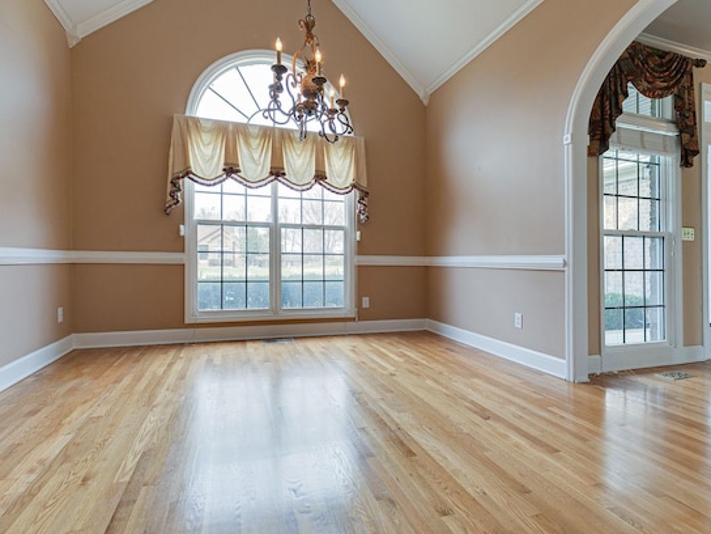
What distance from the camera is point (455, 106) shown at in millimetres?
4249

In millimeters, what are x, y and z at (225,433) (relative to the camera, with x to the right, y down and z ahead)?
(-643, 825, 1925)

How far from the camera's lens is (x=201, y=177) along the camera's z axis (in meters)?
3.95

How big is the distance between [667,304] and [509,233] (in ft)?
4.81

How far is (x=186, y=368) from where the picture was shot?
3084 mm

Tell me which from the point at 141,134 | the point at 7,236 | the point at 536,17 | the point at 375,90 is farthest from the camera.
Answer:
the point at 375,90

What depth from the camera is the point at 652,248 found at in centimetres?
334

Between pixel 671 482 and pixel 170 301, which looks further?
pixel 170 301

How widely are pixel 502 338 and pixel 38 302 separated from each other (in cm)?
385

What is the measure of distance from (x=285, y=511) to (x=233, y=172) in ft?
11.3

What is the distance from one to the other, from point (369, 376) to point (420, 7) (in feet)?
11.8

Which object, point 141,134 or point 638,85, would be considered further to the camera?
point 141,134

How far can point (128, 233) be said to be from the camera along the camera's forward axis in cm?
388

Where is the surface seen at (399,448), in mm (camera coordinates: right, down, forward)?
(201, 828, 1775)

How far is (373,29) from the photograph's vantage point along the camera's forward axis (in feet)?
15.0

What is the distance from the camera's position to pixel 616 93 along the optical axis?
2.98 m

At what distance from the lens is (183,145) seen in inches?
154

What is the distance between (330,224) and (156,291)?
198 cm

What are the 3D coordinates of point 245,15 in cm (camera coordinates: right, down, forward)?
(-119, -272, 420)

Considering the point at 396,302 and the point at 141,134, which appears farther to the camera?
the point at 396,302

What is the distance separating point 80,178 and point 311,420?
3.36 m

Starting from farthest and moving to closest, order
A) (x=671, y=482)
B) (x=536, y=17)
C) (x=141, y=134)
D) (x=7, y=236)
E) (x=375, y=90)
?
(x=375, y=90)
(x=141, y=134)
(x=536, y=17)
(x=7, y=236)
(x=671, y=482)

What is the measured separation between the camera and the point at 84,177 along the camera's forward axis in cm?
375
